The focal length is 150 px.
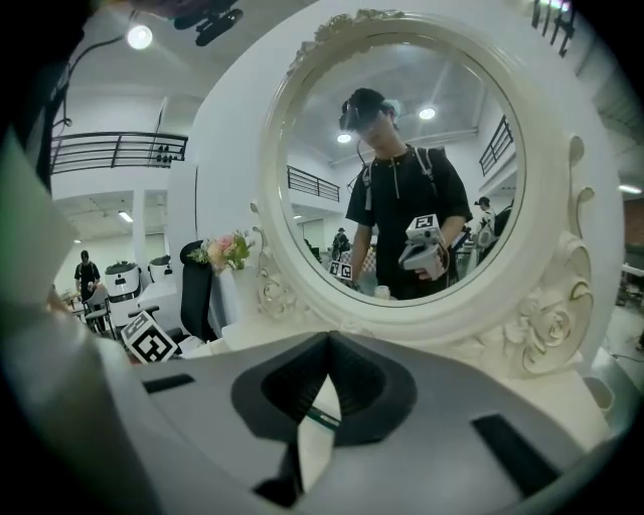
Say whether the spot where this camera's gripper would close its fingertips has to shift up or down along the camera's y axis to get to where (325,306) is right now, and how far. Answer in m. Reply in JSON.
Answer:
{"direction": "down", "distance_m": 0.035}

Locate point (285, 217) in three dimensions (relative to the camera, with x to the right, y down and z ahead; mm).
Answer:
(-92, -87, 337)

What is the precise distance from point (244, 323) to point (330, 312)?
30.9 centimetres

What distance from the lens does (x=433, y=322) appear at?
157 mm

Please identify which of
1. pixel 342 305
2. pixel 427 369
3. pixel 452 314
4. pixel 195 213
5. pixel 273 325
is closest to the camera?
pixel 427 369

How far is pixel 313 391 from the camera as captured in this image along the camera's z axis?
0.08 m

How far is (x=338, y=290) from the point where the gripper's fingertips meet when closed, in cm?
17.4

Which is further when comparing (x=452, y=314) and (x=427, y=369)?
(x=452, y=314)

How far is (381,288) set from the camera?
11.78 inches

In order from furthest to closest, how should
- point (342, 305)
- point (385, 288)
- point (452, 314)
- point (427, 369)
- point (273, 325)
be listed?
point (273, 325), point (385, 288), point (342, 305), point (452, 314), point (427, 369)

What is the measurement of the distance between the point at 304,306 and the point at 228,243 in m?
0.24

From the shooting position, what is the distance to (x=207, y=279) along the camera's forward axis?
0.76 m

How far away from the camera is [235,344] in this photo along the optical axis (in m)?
0.29

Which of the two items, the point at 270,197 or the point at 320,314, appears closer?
the point at 320,314

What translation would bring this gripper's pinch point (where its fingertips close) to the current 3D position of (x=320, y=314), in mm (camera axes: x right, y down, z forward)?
(-2, 54, 160)

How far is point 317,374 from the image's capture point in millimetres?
85

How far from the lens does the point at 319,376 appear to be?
8.8 cm

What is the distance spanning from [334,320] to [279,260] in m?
0.17

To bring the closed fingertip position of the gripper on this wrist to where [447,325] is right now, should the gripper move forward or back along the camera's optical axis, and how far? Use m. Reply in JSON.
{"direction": "forward", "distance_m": 0.040}

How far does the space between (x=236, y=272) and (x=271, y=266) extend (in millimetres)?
160

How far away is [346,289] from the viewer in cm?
28.5

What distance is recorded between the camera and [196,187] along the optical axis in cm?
107.2

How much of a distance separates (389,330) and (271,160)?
43.1cm

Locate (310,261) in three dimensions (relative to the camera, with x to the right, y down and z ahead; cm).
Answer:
(-3.1, 1.2, 31.9)

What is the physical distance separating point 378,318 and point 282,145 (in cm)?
43.6

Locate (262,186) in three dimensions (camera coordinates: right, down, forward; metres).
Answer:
(-0.153, -0.167, 0.333)

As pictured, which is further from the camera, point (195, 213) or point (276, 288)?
point (195, 213)
